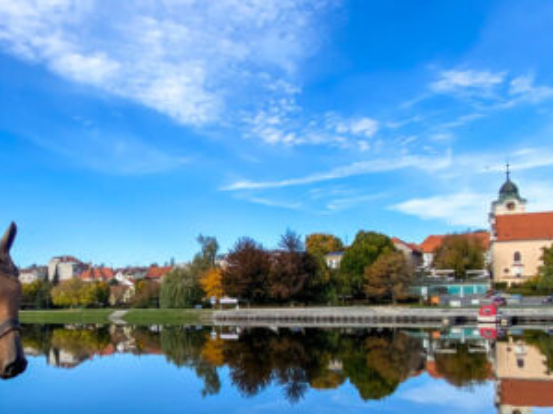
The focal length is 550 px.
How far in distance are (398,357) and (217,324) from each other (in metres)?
26.2

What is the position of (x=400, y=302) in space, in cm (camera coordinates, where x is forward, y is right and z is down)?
(5972, 1211, 1044)

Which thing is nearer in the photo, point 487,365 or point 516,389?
point 516,389

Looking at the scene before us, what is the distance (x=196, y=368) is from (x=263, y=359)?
3.78 metres

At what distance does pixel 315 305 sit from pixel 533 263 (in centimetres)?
3116

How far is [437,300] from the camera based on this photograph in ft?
199

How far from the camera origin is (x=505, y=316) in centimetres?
4289

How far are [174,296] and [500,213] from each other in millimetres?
49886

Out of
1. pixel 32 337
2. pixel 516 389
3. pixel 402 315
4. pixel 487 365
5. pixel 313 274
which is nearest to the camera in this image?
pixel 516 389

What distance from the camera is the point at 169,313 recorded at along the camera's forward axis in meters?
55.2

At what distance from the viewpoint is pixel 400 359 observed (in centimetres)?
2256

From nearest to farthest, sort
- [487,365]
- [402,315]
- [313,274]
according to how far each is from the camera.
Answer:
[487,365] < [402,315] < [313,274]

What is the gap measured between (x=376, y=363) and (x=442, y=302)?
127 ft

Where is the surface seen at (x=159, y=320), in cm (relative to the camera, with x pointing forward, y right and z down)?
(5298, -1184, 1166)

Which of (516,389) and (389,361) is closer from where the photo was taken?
(516,389)

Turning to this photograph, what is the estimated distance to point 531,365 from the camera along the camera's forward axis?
20.5 metres

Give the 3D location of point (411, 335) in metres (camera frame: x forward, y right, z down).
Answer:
(34.38, 7.69, 8.02)

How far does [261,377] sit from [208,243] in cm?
4768

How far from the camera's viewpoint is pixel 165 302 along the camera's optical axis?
5926 cm

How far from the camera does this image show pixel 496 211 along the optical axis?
86690mm

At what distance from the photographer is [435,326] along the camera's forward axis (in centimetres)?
4232

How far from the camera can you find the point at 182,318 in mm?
52610

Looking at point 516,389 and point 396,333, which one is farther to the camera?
point 396,333
